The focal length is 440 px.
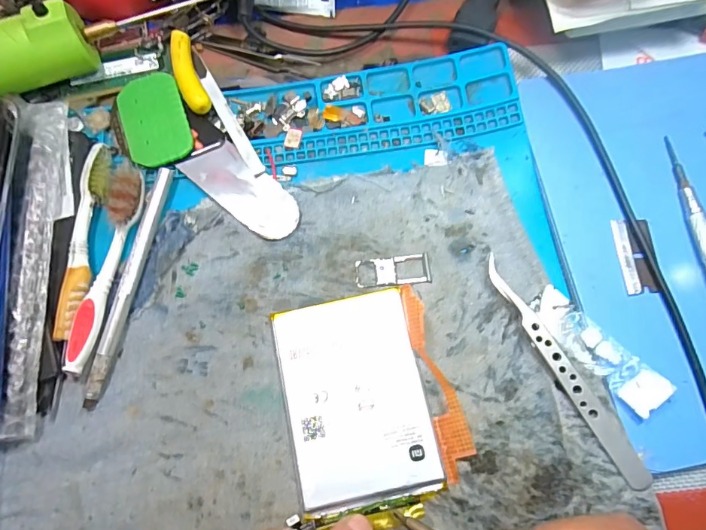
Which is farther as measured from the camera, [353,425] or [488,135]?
[488,135]

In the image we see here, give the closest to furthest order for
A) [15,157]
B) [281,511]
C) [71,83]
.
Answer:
[281,511], [15,157], [71,83]

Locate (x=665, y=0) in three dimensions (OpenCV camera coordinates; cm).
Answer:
(16.3, -13.8, 23.2)

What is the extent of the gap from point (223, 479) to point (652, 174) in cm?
26.7

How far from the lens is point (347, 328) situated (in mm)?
219

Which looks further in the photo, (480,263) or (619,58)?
(619,58)

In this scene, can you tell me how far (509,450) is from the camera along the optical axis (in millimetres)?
203

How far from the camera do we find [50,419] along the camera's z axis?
0.693 ft

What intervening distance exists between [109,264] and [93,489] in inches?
4.16

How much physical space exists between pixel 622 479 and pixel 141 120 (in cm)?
29.9

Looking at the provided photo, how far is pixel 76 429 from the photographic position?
0.210m

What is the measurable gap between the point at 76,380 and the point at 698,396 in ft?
0.971

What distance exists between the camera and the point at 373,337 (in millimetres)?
217

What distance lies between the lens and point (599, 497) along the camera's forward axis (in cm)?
19.2

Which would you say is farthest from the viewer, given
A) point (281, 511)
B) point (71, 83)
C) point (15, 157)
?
point (71, 83)

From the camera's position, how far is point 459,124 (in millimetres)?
249

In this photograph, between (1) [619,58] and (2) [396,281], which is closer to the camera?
(2) [396,281]

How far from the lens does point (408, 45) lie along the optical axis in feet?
0.909

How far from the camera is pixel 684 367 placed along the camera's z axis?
0.694ft

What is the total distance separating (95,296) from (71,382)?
44 millimetres

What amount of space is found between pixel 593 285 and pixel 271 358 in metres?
0.165

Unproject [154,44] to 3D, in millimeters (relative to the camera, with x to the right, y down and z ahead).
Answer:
(-121, -134, 271)

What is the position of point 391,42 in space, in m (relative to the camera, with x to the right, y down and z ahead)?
(0.024, -0.139, 0.278)
